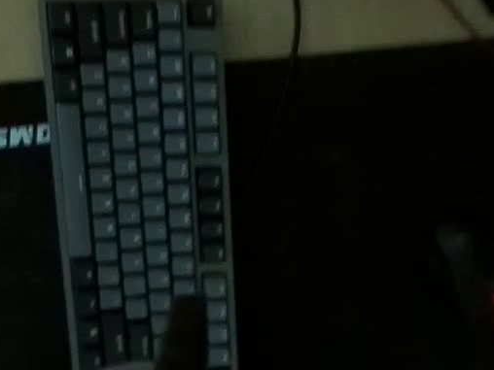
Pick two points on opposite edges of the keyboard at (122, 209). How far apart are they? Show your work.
Real size: about 12.9 cm
Opposite edges: (57, 213), (230, 205)
Size in pixels = sqrt((230 - 57)^2 + (213 - 205)^2) = 173 px
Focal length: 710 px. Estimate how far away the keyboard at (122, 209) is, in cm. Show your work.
Distance = focal length * real size / size in pixels = 710 * 12.9 / 173 = 52.9 cm
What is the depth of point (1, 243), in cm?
55.1
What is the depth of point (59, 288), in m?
0.568
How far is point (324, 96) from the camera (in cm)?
57.6
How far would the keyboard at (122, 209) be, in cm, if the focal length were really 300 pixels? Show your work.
Distance = focal length * real size / size in pixels = 300 * 12.9 / 173 = 22.4 cm
